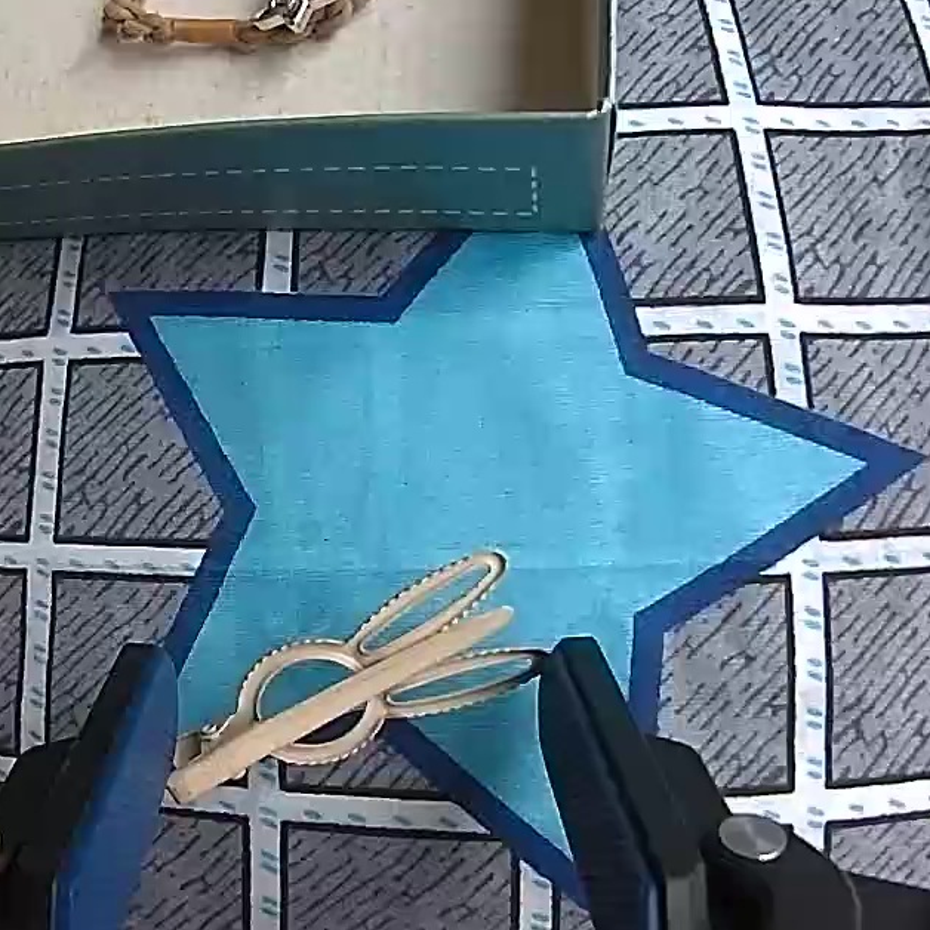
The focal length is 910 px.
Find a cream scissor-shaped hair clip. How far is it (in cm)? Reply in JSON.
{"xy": [431, 667], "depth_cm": 12.6}
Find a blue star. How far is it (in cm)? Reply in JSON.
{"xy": [480, 406], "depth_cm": 14.6}
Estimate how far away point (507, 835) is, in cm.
12.9
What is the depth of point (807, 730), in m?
0.123
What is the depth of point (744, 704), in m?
0.126
